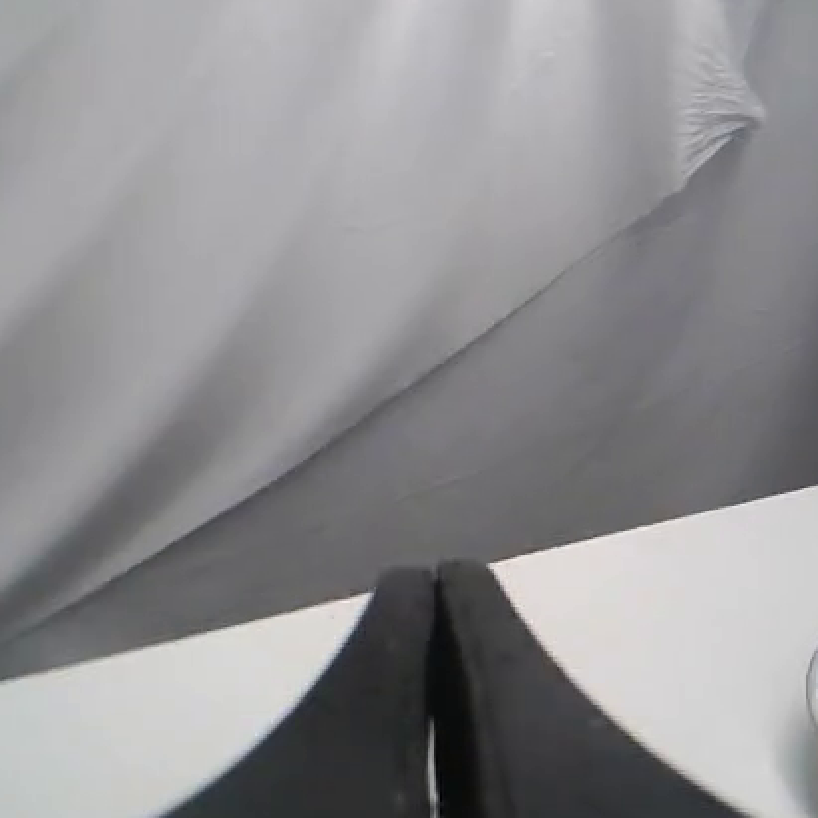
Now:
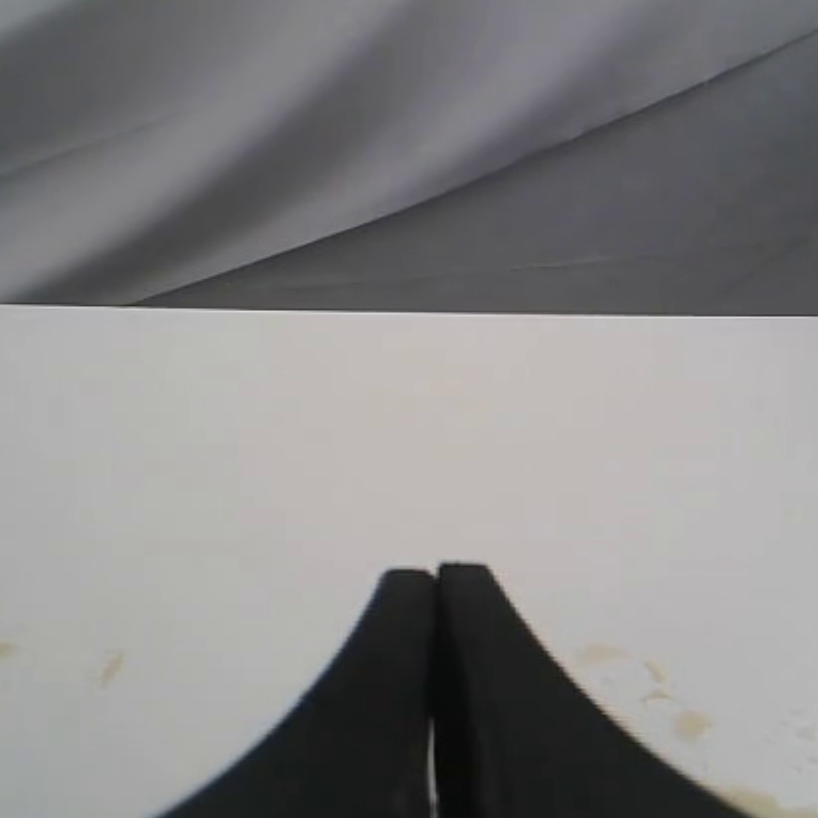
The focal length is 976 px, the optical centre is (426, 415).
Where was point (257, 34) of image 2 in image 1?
[115, 370]
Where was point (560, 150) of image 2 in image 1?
[398, 397]
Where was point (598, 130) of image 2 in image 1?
[425, 374]
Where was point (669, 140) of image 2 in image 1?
[487, 368]
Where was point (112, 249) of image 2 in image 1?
[16, 579]
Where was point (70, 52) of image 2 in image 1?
out of view
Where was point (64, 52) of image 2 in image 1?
out of view
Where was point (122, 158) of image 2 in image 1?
[11, 498]
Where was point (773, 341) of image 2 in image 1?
[599, 569]
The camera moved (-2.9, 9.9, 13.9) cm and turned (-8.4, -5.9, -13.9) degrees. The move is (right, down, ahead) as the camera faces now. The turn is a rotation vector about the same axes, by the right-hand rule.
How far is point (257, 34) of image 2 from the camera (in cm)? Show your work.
Match in image 1: (115, 370)
Lens distortion: small
With the camera's turn undone = (115, 370) rotated by (8.4, 5.9, 13.9) degrees = (253, 167)
Parallax in y = 167 - 34 = 133 px
Pixels from centre = 167 - 415 = -248 px
Depth = (focal length * move down - pixels from centre * move ahead) / parallax = (976 * 9.9 - (-248) * 13.9) / 133 = (9662.4 - (-3447.2)) / 133 = 13109.6 / 133 = 98.6 cm
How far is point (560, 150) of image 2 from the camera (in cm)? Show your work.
Match in image 1: (398, 397)
Lens distortion: small
With the camera's turn undone = (398, 397) rotated by (8.4, 5.9, 13.9) degrees = (521, 259)
Parallax in y = 259 - 150 = 109 px
Pixels from centre = 259 - 415 = -156 px
Depth = (focal length * move down - pixels from centre * move ahead) / parallax = (976 * 9.9 - (-156) * 13.9) / 109 = (9662.4 - (-2168.4)) / 109 = 11830.8 / 109 = 108.5 cm
